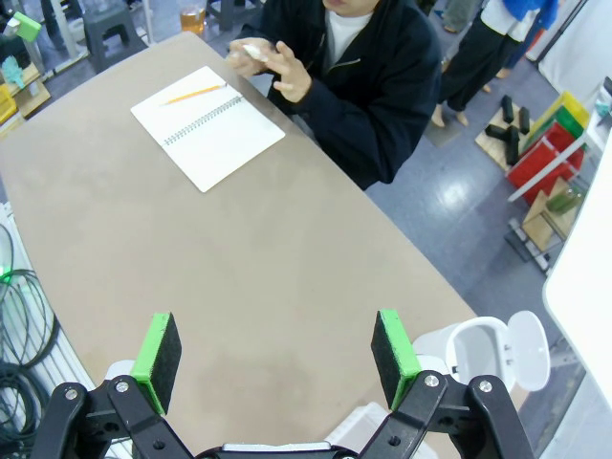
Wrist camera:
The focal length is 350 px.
Comparing how far the spot at pixel (28, 281) and the spot at pixel (453, 128) are from the camera, the nearer is the spot at pixel (28, 281).
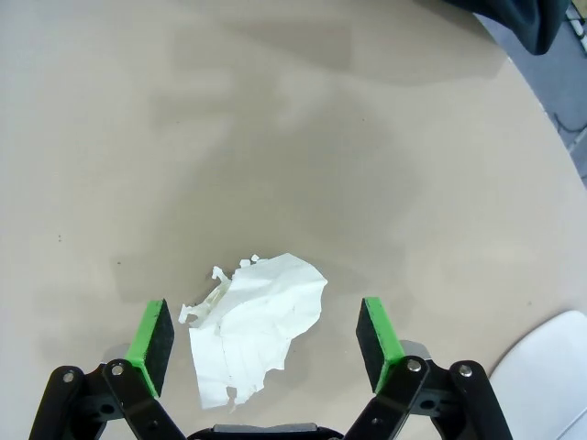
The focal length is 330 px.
Comparing how far the spot at pixel (130, 151) and the spot at pixel (556, 149) are from the camera, the nearer is the spot at pixel (130, 151).
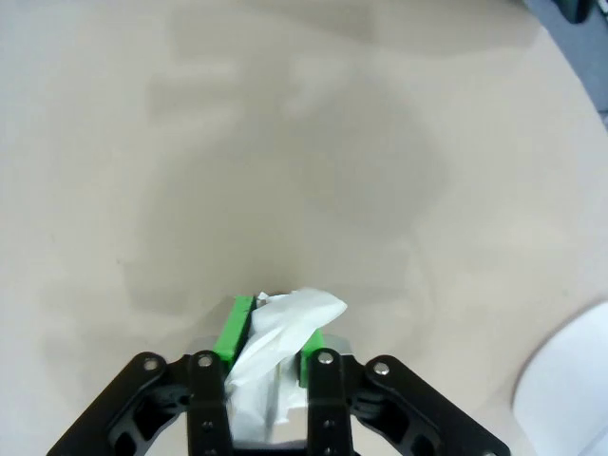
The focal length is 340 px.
Comparing how far the spot at pixel (94, 410) and the crumpled paper at (281, 335) are from the camera, the nearer is the spot at pixel (94, 410).
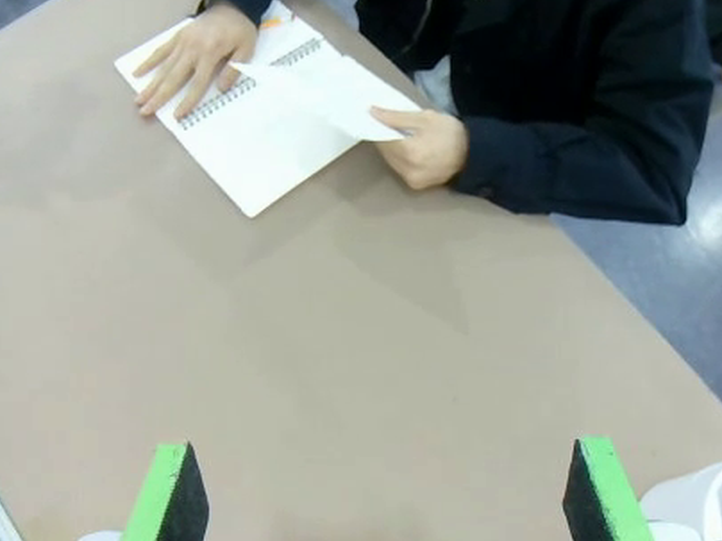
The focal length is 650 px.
Comparing how far the spot at pixel (88, 2) and the spot at pixel (136, 361) are from the camera, the nearer is the spot at pixel (136, 361).
